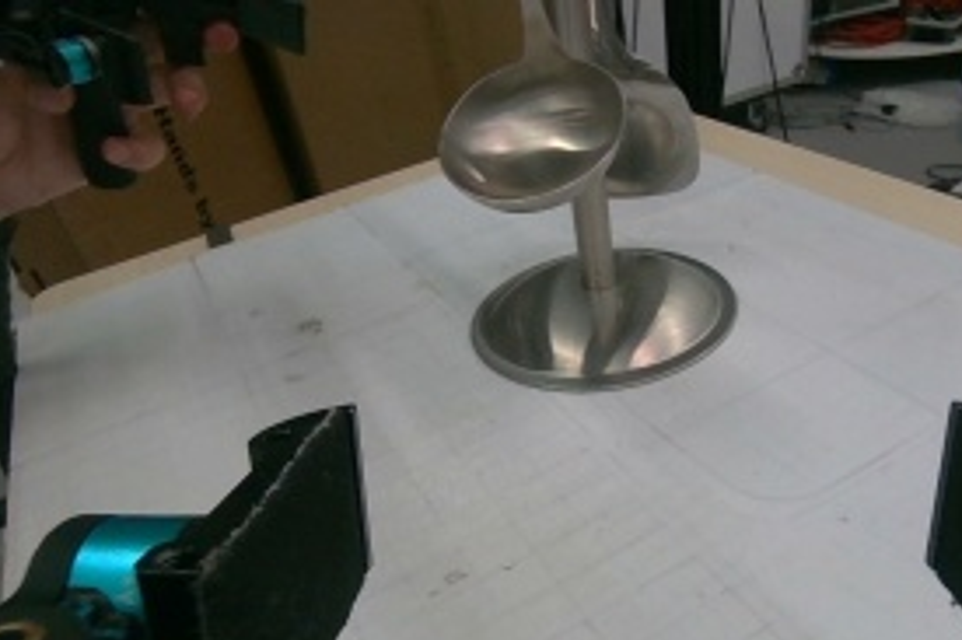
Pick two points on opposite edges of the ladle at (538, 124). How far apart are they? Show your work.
Real span ≈ 6.9 cm
Edges: (487, 203), (581, 59)
Span in the image = sqrt((581 - 487)^2 + (203 - 59)^2) = 172 px
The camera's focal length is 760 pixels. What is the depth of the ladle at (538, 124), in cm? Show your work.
Distance = focal length * real span / span in the image = 760 * 6.9 / 172 = 30.5 cm
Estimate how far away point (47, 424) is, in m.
0.42
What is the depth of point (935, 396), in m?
0.34
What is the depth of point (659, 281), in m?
0.43
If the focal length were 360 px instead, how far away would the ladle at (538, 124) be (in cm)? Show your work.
Distance = focal length * real span / span in the image = 360 * 6.9 / 172 = 14.4 cm
